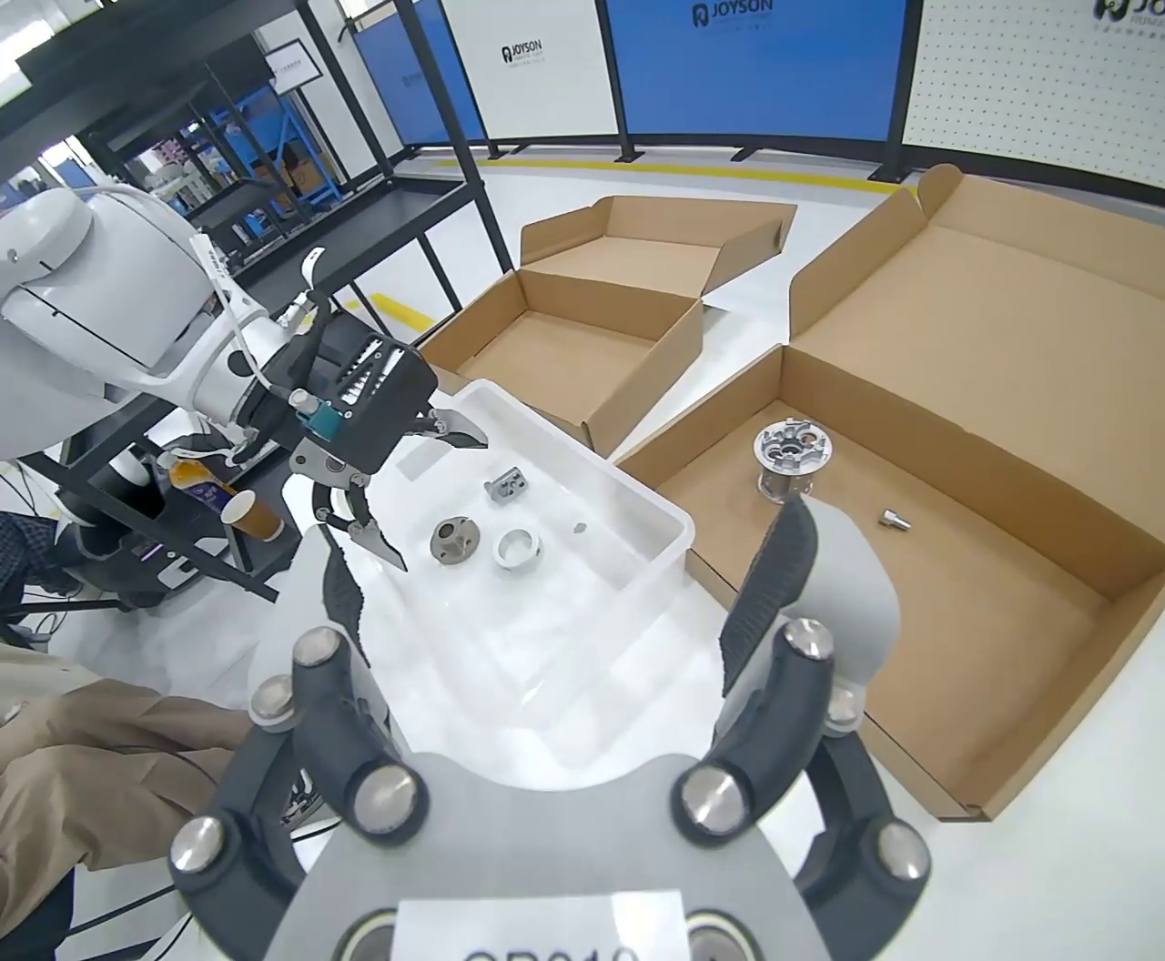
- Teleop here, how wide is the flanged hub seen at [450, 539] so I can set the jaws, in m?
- The flanged hub seen at [450, 539]: about 0.052 m.
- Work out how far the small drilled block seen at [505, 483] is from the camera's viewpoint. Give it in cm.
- About 47.4 cm from the camera.
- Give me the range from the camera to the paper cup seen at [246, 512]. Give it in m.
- 0.830 m, roughly.
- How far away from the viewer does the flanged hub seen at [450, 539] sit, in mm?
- I'd say 449 mm.
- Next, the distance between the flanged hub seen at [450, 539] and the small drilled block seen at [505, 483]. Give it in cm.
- It's about 8.0 cm.
